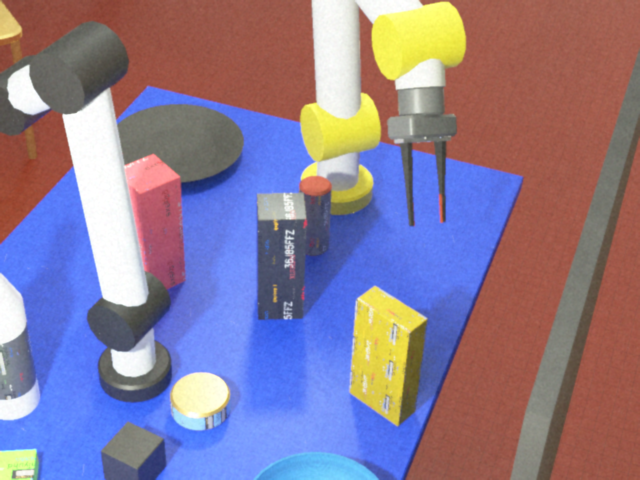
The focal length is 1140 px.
### Give me the depth of the surface at (545, 276).
A. 74.1 ft
B. 20.6 ft
C. 39.1 ft
D. 10.9 ft
D

### I'd like the distance from the camera to the surface at (338, 159).
A. 9.2 ft
B. 6.3 ft
C. 13.2 ft
B

### Which of the plate @ (182, 139) and the can @ (317, 213) is at the greater distance from the camera?
A. the plate
B. the can
A

### The box @ (158, 218) is how far from the camera?
A. 20.4 ft
B. 10.7 ft
C. 5.6 ft
C

